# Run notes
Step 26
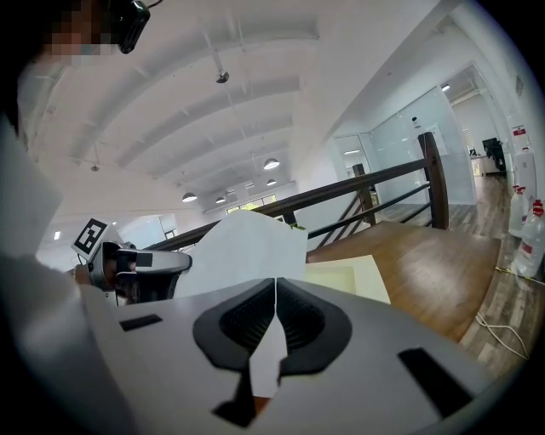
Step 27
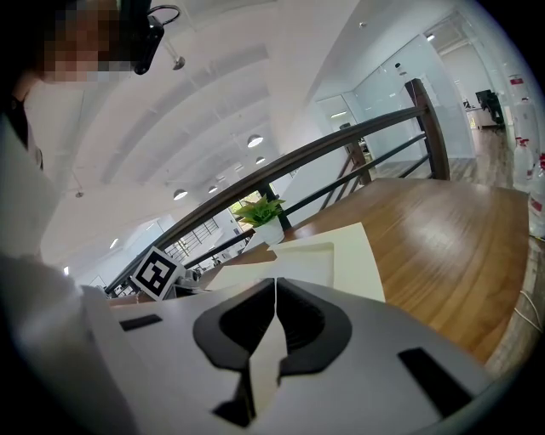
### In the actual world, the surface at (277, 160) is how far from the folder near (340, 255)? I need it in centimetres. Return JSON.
{"result_cm": 48}

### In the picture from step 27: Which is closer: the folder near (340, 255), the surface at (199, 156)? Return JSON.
{"result": "folder near (340, 255)"}

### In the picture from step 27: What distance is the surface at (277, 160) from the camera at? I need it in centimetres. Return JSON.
{"result_cm": 54}

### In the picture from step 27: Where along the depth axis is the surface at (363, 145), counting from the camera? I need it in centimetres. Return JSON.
{"result_cm": 321}

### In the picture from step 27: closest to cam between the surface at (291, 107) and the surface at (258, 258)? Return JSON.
{"result": "surface at (258, 258)"}

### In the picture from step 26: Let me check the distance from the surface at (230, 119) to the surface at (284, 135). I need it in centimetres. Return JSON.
{"result_cm": 211}

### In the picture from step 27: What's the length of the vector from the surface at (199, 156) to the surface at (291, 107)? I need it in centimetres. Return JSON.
{"result_cm": 364}

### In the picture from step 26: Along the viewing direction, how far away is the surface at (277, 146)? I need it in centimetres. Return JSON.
{"result_cm": 479}

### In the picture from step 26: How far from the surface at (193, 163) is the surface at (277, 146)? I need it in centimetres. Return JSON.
{"result_cm": 324}

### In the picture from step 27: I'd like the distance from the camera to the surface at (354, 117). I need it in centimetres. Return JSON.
{"result_cm": 267}

